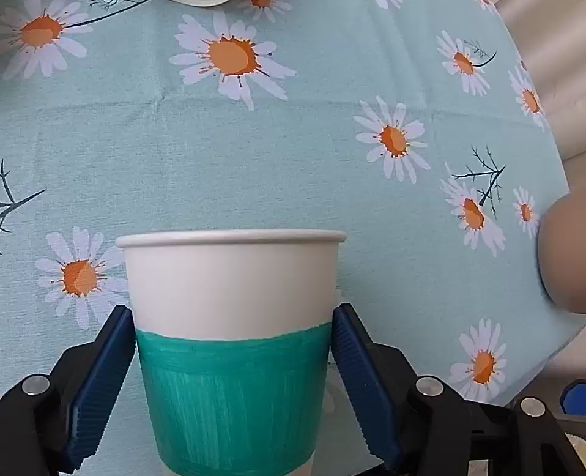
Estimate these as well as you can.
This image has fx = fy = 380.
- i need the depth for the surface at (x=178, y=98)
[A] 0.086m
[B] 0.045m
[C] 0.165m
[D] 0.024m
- [C] 0.165m
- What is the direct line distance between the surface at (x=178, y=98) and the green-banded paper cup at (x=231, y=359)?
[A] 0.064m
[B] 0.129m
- [B] 0.129m
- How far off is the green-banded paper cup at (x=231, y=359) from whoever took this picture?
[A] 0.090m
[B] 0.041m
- [A] 0.090m
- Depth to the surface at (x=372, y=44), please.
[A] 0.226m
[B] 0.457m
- [A] 0.226m
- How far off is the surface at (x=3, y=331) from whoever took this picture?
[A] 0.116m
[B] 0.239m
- [A] 0.116m
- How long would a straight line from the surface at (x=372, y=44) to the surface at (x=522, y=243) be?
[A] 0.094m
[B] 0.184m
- [B] 0.184m
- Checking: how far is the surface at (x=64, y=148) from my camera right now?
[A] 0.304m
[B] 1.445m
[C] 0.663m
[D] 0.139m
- [D] 0.139m
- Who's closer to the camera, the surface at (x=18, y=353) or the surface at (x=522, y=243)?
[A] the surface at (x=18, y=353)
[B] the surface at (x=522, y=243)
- [A] the surface at (x=18, y=353)
